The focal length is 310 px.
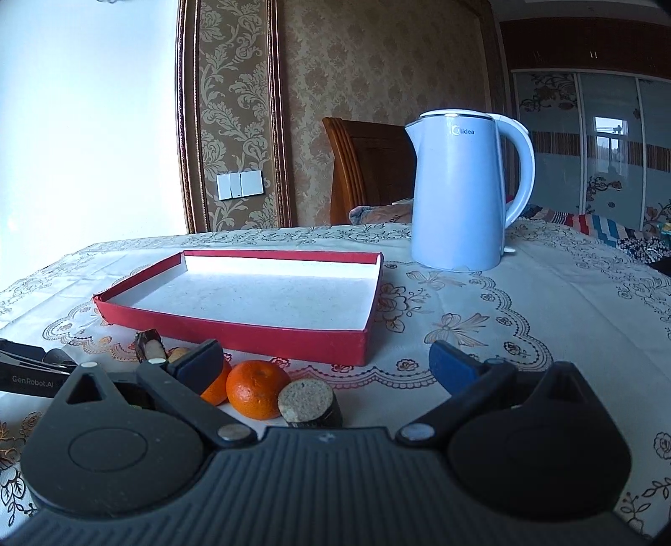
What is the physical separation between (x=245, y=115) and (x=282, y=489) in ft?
3.923

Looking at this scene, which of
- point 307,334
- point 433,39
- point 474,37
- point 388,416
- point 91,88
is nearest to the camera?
point 388,416

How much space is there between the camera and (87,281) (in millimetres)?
467

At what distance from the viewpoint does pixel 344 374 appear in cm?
23.9

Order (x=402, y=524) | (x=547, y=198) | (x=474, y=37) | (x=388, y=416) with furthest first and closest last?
1. (x=547, y=198)
2. (x=474, y=37)
3. (x=388, y=416)
4. (x=402, y=524)

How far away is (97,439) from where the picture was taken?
0.043 meters

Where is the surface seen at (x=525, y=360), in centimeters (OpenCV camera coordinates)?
(17.0, 8.1, 21.8)

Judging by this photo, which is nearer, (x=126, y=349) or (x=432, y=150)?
(x=126, y=349)

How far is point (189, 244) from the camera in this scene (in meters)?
0.677

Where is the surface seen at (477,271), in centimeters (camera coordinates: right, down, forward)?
(22.5, 0.8, 42.4)

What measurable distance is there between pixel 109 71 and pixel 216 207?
679mm

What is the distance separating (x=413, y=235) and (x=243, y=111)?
2.874 feet

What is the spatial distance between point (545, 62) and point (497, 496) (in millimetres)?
4023

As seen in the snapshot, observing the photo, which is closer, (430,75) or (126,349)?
(126,349)

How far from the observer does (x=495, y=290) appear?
1.140 ft

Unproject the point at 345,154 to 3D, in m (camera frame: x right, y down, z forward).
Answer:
(0.087, -0.477, 1.288)

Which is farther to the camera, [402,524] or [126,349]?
[126,349]

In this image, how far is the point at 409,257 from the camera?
493 millimetres

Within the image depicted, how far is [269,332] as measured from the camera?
248 mm

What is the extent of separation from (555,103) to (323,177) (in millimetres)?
3099

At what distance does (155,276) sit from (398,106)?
1633mm

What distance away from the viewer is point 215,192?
104.1 centimetres

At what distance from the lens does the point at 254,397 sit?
0.595ft
